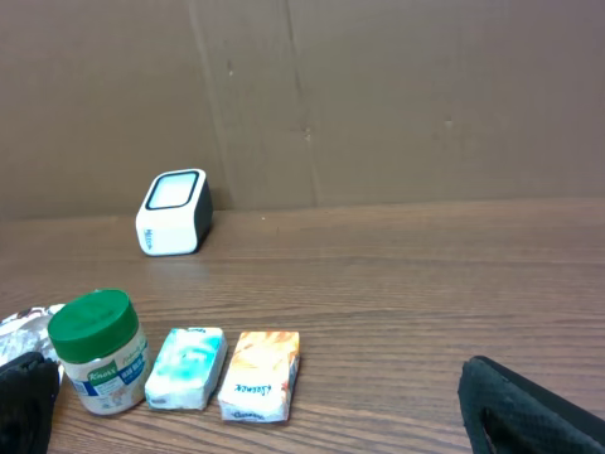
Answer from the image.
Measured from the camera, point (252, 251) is 21.9 inches away.
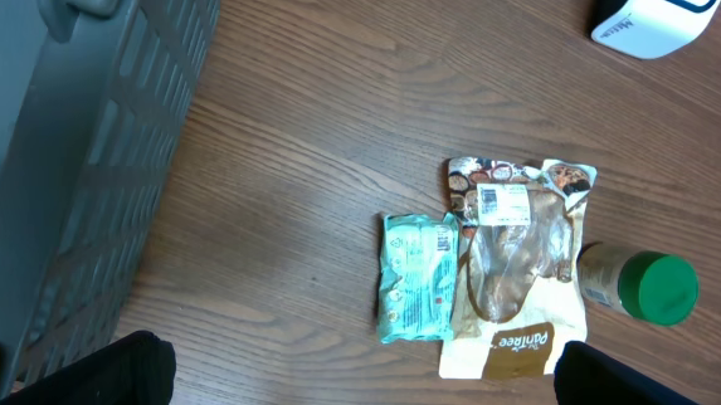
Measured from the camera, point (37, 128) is 5.2 inches away.
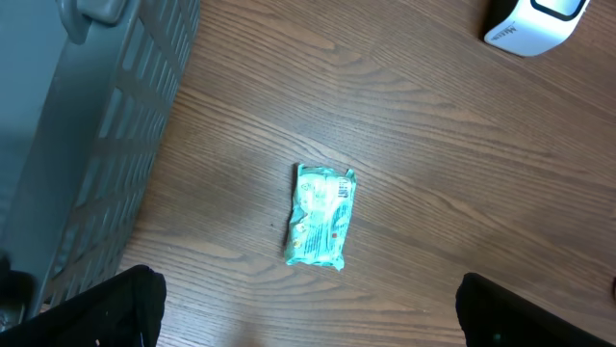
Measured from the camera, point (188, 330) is 14.8 inches away.
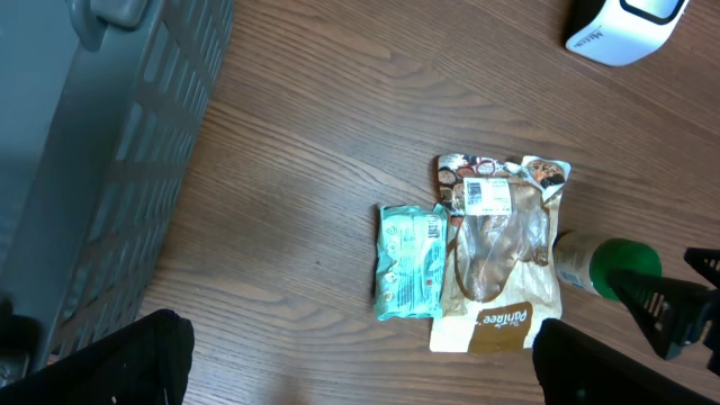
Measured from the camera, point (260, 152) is 14.6 inches away.
